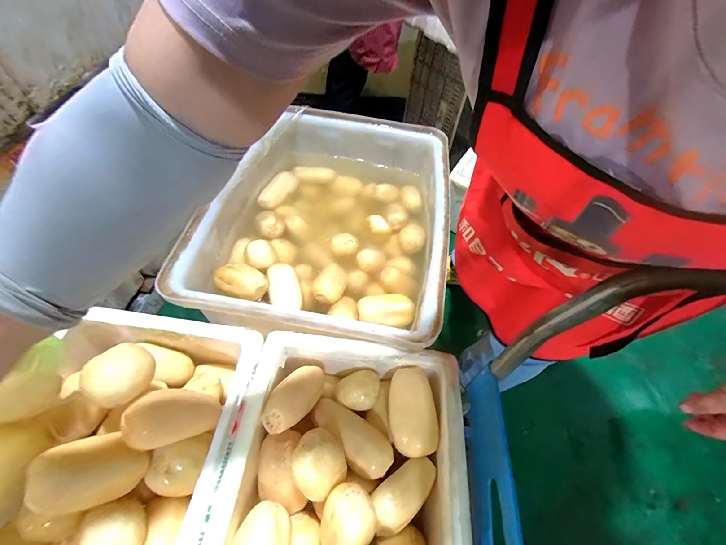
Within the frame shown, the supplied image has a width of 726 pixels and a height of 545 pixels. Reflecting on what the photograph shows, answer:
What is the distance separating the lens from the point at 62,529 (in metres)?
0.463

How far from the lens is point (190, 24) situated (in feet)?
0.558

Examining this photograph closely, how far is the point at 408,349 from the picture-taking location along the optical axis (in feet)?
2.053

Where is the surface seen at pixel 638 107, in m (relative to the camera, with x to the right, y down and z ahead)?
(0.141, -0.084, 0.173)

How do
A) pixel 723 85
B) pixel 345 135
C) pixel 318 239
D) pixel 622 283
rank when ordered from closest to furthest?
pixel 723 85
pixel 622 283
pixel 318 239
pixel 345 135

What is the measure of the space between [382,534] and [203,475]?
0.297 metres

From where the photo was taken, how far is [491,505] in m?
0.466

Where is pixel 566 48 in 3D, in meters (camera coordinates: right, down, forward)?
(0.109, -0.120, 0.180)

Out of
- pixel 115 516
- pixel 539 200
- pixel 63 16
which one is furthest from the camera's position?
pixel 63 16

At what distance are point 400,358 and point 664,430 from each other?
1085mm

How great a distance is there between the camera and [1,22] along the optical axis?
1.855 ft

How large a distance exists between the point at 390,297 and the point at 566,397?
952 millimetres

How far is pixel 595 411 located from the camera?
1.230 meters

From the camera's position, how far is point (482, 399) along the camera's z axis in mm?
543

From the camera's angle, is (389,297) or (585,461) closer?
(389,297)

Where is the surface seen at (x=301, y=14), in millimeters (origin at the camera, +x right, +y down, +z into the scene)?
(-32, -134, 175)

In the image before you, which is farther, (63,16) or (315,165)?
(315,165)

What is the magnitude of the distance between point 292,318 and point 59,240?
1.393 ft

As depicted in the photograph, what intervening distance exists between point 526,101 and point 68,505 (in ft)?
2.117

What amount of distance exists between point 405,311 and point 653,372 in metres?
1.092

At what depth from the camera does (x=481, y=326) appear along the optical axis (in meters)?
1.215

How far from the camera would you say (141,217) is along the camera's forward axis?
0.249 meters

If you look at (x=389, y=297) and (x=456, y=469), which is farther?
(x=389, y=297)
